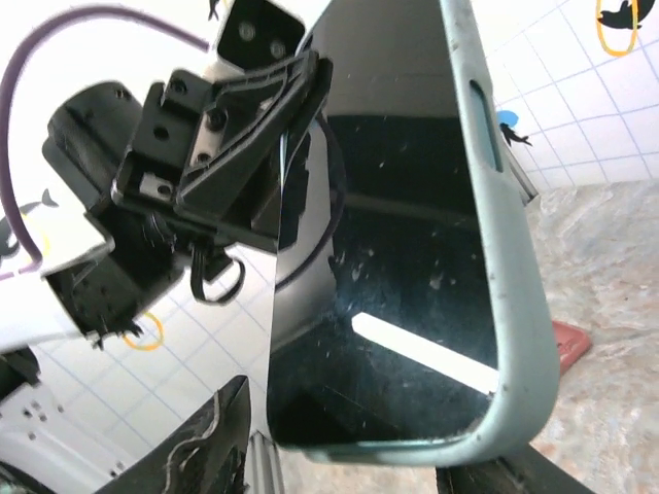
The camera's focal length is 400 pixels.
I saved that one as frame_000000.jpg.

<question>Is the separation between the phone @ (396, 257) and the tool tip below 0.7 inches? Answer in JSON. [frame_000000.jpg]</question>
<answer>{"value": false}</answer>
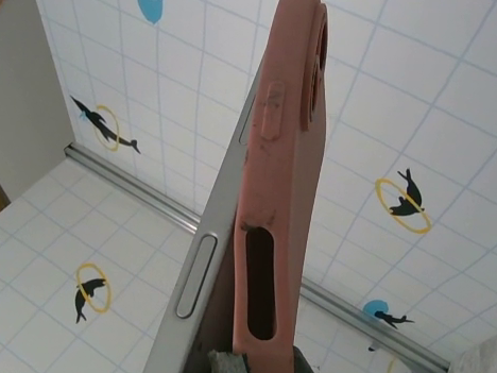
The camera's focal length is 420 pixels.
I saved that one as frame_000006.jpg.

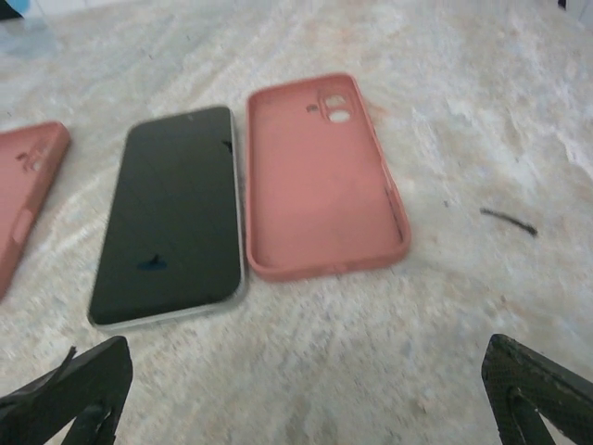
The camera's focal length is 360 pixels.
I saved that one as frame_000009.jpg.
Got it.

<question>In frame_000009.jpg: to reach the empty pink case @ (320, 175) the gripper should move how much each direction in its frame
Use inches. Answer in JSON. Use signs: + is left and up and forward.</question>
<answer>{"left_in": -0.3, "up_in": 0.3, "forward_in": 4.9}</answer>
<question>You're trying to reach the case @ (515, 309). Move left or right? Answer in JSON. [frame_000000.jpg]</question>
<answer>{"value": "right"}</answer>
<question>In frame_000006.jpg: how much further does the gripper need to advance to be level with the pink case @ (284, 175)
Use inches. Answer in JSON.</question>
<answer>{"value_in": 0.5}</answer>
